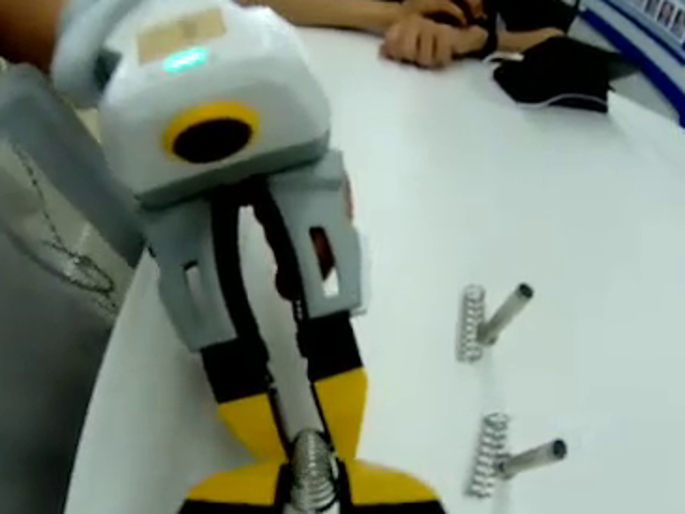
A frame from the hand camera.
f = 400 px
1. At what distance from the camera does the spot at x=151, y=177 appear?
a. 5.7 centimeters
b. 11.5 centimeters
b
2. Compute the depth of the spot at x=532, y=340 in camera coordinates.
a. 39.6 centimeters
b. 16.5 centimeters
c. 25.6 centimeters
c
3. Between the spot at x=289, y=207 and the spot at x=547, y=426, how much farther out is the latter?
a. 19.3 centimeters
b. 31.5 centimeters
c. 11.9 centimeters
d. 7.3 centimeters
d
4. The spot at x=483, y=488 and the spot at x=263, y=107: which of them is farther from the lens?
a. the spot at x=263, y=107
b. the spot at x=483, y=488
b
